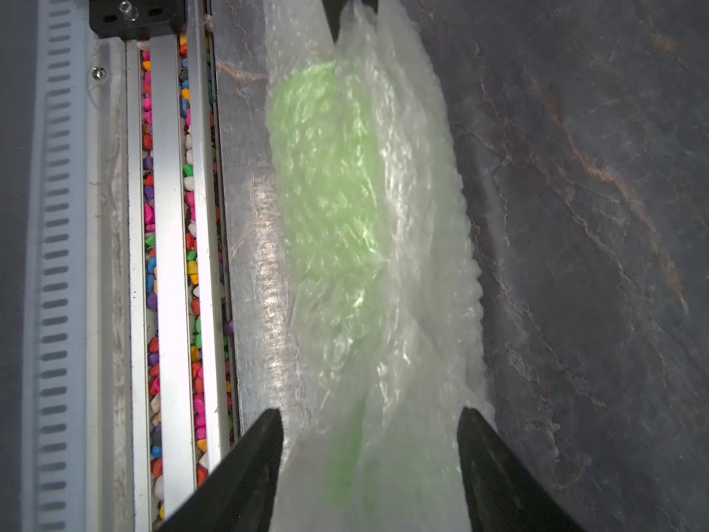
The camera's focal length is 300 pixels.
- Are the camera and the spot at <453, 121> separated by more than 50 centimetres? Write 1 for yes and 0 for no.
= 0
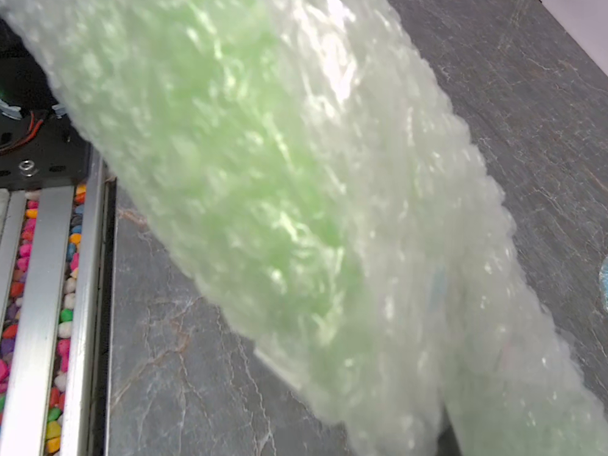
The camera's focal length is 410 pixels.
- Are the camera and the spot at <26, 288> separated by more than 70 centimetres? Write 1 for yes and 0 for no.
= 0
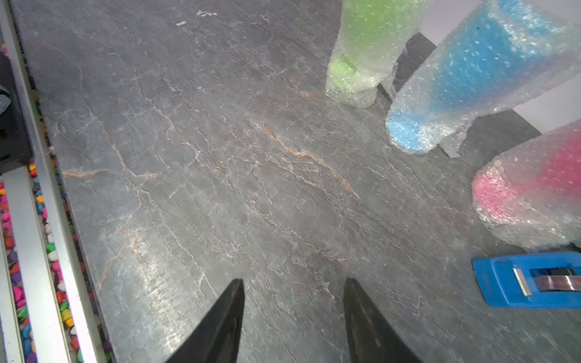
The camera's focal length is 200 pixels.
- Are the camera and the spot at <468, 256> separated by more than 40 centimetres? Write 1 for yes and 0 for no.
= 0
